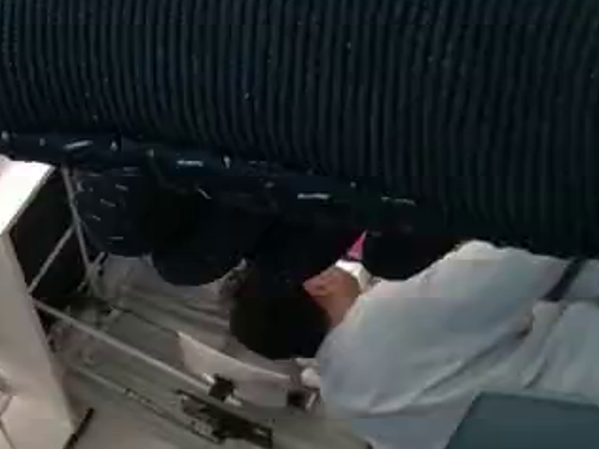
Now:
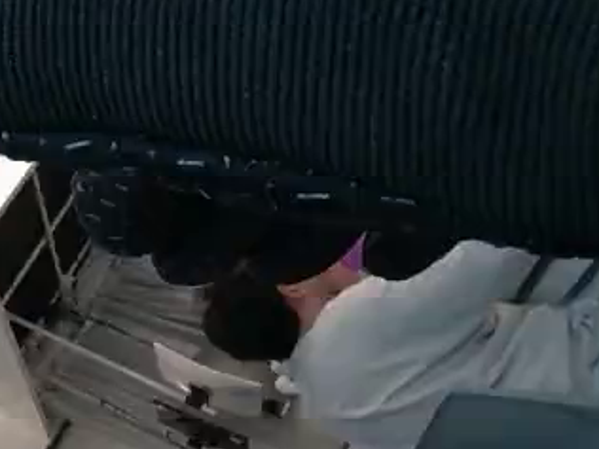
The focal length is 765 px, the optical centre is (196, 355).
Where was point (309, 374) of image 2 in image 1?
[336, 368]
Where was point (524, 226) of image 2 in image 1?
on the gripper
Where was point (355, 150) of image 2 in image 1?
on the gripper
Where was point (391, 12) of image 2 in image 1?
on the gripper
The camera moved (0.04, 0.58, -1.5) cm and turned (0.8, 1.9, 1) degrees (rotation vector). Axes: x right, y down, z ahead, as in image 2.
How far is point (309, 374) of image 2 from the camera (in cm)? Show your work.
Same point in image 1: (336, 368)
Lens distortion: small
Corrected for the turn = (336, 368) rotated by (-0.8, -1.9, -1) degrees = (310, 376)
Parallax in y = 376 - 374 = 2 px, too small to triangulate
Depth: about 132.3 cm
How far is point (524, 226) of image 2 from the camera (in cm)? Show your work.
Same point in image 1: it moves with the camera, so can't triangulate
Depth: about 6.8 cm
